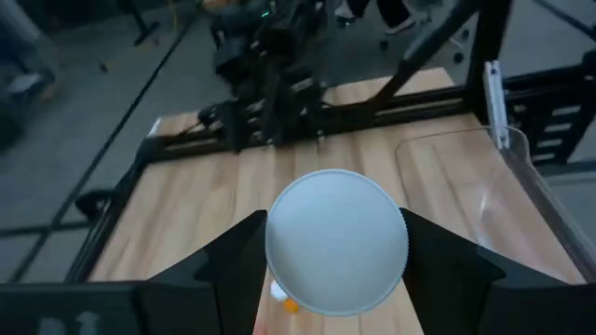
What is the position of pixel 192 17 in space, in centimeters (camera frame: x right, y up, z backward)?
(-152.4, 215.8, -420.2)

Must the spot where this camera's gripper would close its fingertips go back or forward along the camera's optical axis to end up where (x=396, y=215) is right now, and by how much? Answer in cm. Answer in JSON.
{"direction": "back", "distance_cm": 1.7}

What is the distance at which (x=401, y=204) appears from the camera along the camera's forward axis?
48.5 cm

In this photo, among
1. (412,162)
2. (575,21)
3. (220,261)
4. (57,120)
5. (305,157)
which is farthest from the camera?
(57,120)

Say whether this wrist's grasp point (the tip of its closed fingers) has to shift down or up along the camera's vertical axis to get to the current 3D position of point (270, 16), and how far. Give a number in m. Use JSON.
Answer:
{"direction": "up", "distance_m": 0.234}

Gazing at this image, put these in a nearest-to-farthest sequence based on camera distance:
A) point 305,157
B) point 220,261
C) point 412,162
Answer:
point 220,261 < point 412,162 < point 305,157

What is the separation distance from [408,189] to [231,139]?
0.976 ft

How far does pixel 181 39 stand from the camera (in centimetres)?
383.0

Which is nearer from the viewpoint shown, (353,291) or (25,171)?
(353,291)

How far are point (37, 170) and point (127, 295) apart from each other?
318.0 centimetres

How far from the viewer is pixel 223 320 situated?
0.212 ft

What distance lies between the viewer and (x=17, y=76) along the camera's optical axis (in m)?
3.534

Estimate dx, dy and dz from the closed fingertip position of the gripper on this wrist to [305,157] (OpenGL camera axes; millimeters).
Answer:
(0, 45, -500)

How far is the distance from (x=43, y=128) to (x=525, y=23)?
440.3cm

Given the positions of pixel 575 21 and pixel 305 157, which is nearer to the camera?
pixel 305 157

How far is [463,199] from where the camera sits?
468 mm

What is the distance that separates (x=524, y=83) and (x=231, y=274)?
72.7cm

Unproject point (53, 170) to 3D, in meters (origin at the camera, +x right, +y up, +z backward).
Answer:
(-1.964, 0.000, -2.368)

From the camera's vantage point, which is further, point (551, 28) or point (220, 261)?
point (551, 28)

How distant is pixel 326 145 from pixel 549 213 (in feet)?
1.238

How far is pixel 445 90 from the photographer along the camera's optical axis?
623 mm

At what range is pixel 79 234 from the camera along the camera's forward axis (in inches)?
71.18

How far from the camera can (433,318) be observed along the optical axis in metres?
0.078

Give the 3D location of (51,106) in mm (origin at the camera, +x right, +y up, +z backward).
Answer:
(-2727, 703, -3262)

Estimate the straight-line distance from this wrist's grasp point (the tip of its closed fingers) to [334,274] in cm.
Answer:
2.2

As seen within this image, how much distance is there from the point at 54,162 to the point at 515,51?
3644 mm

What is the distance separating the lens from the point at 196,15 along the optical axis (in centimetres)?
425.1
